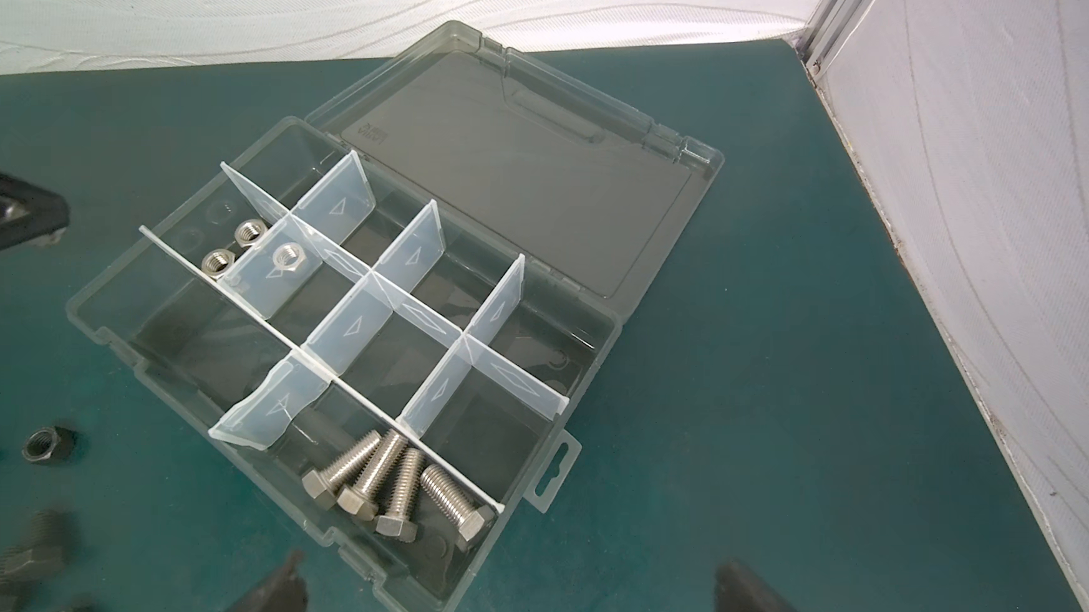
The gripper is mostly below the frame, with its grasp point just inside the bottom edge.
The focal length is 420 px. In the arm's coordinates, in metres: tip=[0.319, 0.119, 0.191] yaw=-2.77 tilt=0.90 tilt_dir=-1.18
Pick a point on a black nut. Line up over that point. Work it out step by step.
Black nut: pixel (51, 444)
Where the gripper would land: (509, 567)
Offset right in the image: about -0.306 m
Offset up in the image: about 0.072 m
Image right, in the arm's axes = (cos(yaw), sin(yaw)) = (cos(-2.77), sin(-2.77)) = (-0.932, -0.363)
Image up, in the arm's axes = (-sin(yaw), cos(yaw)) = (0.363, -0.932)
Move = offset right * image right + offset up * image up = -0.306 * (-0.932, -0.363) + 0.072 * (0.363, -0.932) = (0.311, 0.044) m
New position = tip + move = (0.319, 0.119) + (0.311, 0.044) = (0.630, 0.163) m
Length of the move = sqrt(0.311^2 + 0.044^2) = 0.314 m
Lined up to begin with (within 0.02 m)? 0.314 >= 0.02, so no
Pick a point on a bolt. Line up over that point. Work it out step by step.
Bolt: pixel (396, 525)
Where the gripper would land: (509, 567)
Offset right in the image: about -0.065 m
Offset up in the image: about 0.022 m
Image right, in the arm's axes = (cos(yaw), sin(yaw)) = (cos(-2.77), sin(-2.77)) = (-0.932, -0.363)
Image up, in the arm's axes = (-sin(yaw), cos(yaw)) = (0.363, -0.932)
Move = offset right * image right + offset up * image up = -0.065 * (-0.932, -0.363) + 0.022 * (0.363, -0.932) = (0.069, 0.003) m
New position = tip + move = (0.319, 0.119) + (0.069, 0.003) = (0.388, 0.122) m
Length of the move = sqrt(0.069^2 + 0.003^2) = 0.069 m
Lined up to begin with (within 0.02 m)? 0.069 >= 0.02, so no
